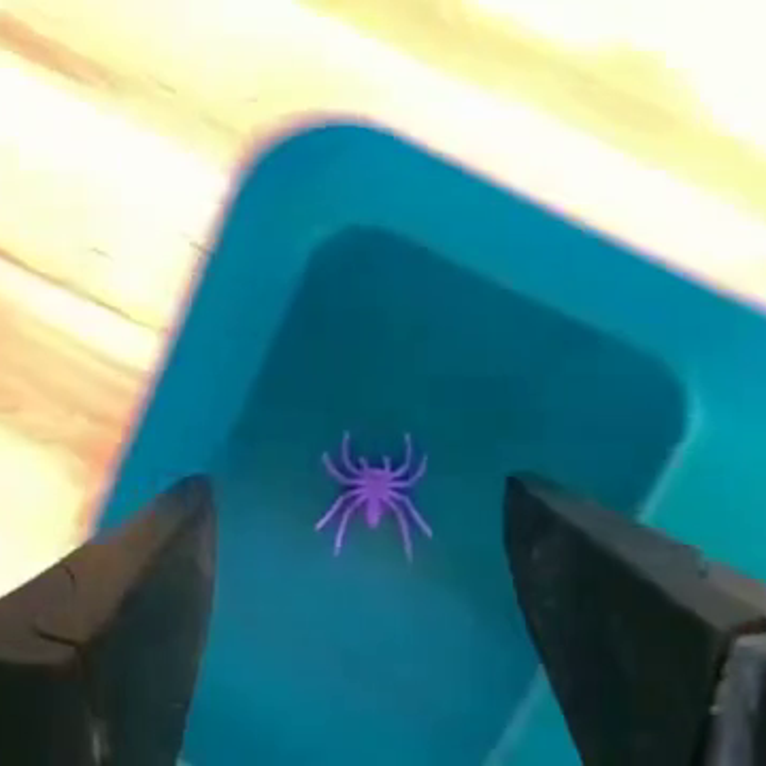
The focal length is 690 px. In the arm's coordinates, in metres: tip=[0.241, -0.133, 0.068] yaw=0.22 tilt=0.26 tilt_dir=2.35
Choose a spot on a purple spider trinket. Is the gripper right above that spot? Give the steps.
Purple spider trinket: pixel (371, 494)
Going straight down, the gripper lands at: (385, 416)
Gap right in the image ≈ -0.004 m
Gap up in the image ≈ -0.022 m
Image right, in the arm's axes = (cos(yaw), sin(yaw)) = (cos(0.22), sin(0.22)) = (0.976, 0.218)
Image up, in the arm's axes = (-sin(yaw), cos(yaw)) = (-0.218, 0.976)
Move = gap right × image right + gap up × image up = -0.004 × (0.976, 0.218) + (-0.022) × (-0.218, 0.976) = (0.001, -0.022) m
Target = tip + move = (0.241, -0.133) + (0.001, -0.022) = (0.242, -0.155) m
Length of the move = √(0.001² + (-0.022)²) = 0.022 m
Lined up (within 0.02 m)? 0.022 ≥ 0.02, so no
